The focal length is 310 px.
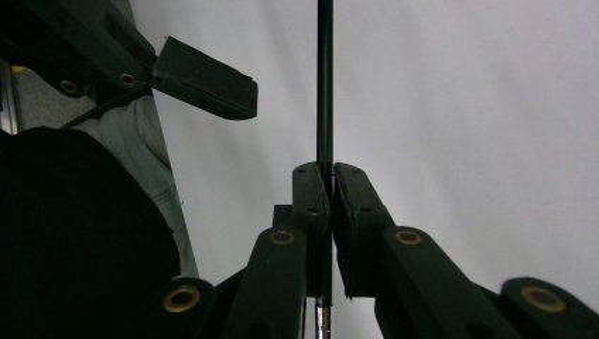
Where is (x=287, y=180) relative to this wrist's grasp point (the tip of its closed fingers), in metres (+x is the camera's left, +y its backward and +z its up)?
(0.017, -0.102, -0.001)

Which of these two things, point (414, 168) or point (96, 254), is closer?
point (414, 168)

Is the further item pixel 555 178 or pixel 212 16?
pixel 212 16

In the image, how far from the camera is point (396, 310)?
0.213 feet

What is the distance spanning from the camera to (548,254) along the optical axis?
0.594 ft

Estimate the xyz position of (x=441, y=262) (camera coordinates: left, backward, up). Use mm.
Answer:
(-29, -62, -19)

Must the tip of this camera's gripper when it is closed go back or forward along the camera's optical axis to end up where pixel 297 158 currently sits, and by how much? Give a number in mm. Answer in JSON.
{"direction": "forward", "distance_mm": 103}

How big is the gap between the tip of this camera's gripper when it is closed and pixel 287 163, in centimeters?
10.6

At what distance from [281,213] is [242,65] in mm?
176

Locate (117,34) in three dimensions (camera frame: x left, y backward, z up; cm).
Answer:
(6.3, -10.6, 4.7)

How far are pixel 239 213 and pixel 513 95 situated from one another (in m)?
0.20

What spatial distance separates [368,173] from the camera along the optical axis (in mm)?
206

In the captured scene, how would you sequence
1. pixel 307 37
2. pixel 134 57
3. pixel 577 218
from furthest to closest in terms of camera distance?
pixel 307 37, pixel 577 218, pixel 134 57

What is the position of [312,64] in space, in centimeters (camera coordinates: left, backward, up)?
(-1.0, -22.5, 7.7)

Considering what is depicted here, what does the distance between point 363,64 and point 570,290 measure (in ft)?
0.61

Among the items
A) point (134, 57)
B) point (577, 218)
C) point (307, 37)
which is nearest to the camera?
point (134, 57)

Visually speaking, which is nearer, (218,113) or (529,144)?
(218,113)

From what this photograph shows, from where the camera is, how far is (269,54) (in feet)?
0.76

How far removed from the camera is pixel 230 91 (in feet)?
0.42

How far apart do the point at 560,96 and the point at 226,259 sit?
243 millimetres

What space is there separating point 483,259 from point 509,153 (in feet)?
0.23

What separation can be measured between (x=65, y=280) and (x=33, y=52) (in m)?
0.22

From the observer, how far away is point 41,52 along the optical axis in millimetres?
104

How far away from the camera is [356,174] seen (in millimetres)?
96

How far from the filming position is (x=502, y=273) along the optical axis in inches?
7.22

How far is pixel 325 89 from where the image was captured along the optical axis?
9.0 centimetres

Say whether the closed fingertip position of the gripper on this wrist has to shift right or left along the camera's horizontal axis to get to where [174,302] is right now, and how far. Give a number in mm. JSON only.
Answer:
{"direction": "left", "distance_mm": 31}
